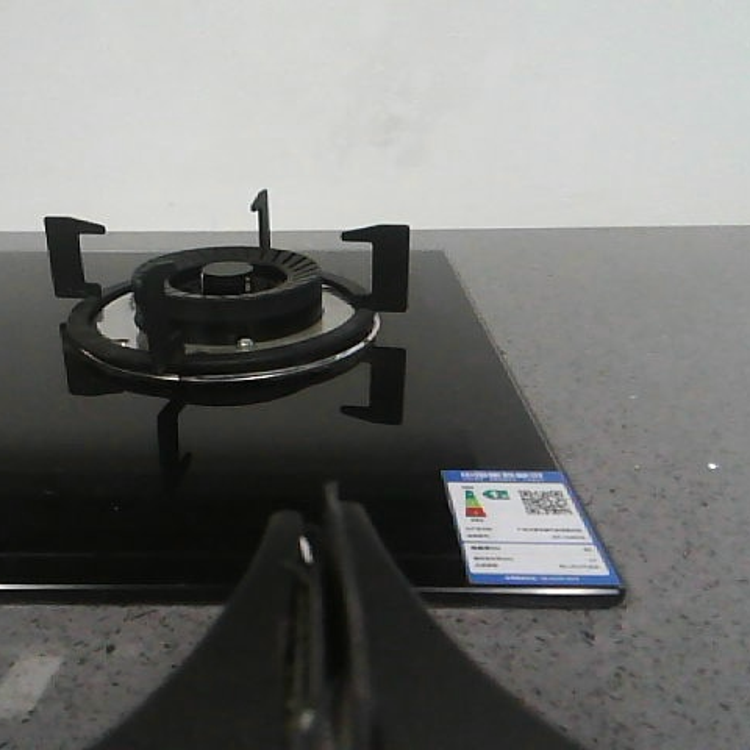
Measured only along the gripper's pointing direction, how far away from the fingertips is the blue sticker seen at <532, 530>? (Unit: mm)
128 mm
Where does the blue sticker seen at <532, 530> sit laterally compared with the fingertips? (Unit: mm)
right: 73 mm
